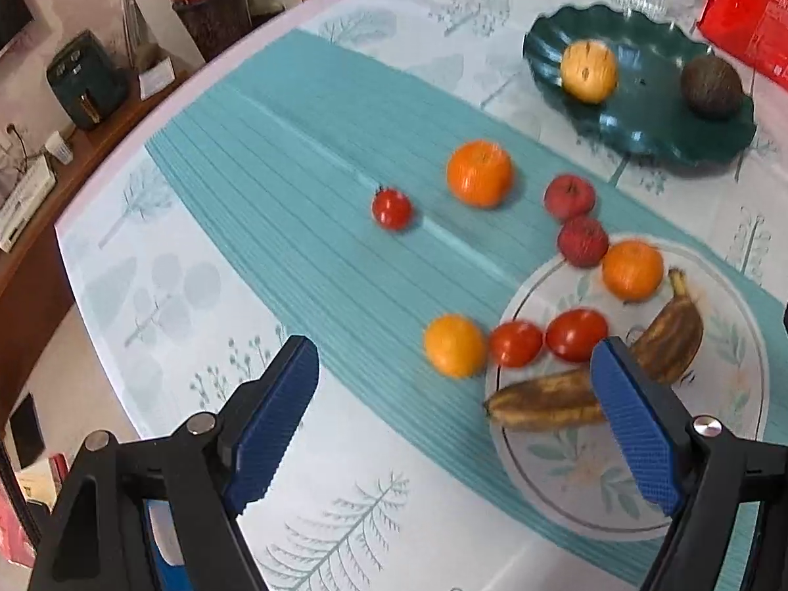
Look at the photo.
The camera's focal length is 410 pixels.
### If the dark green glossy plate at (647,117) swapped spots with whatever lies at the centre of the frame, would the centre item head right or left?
Right.

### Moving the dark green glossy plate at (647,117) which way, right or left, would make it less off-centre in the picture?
Left.

